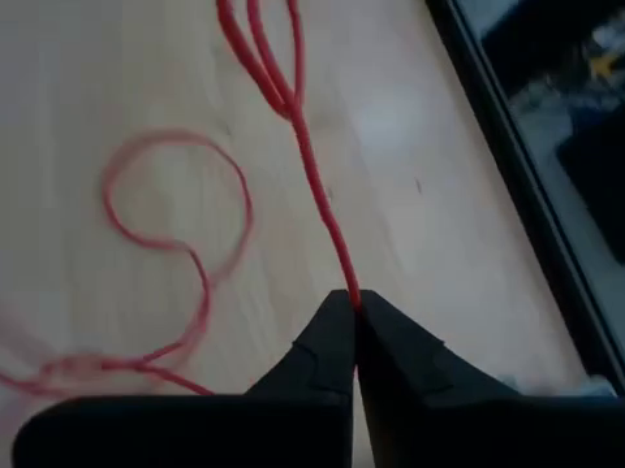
### Range to the surface at (x=177, y=293)?
a: 193 millimetres b: 389 millimetres
a: 193 millimetres

### Range to the surface at (x=69, y=139)?
a: 381 millimetres b: 103 millimetres c: 198 millimetres d: 732 millimetres
c: 198 millimetres

### Range to the surface at (x=248, y=208)?
a: 225 millimetres b: 141 millimetres c: 88 millimetres d: 360 millimetres
a: 225 millimetres

### Range to the surface at (x=580, y=134)?
a: 1058 millimetres b: 626 millimetres c: 1789 millimetres
c: 1789 millimetres

### Range to the surface at (x=285, y=118)?
a: 253 millimetres b: 426 millimetres c: 89 millimetres d: 150 millimetres
a: 253 millimetres

### Range to the surface at (x=456, y=363)?
a: 116 millimetres b: 21 millimetres c: 65 millimetres d: 37 millimetres
c: 65 millimetres

### Please report the distance between the lens and the surface at (x=568, y=161).
a: 4040 millimetres b: 844 millimetres c: 1847 millimetres
c: 1847 millimetres

### How far is the surface at (x=285, y=118) from the surface at (x=177, y=293)?
a: 56 millimetres b: 12 millimetres c: 26 millimetres d: 122 millimetres
d: 122 millimetres

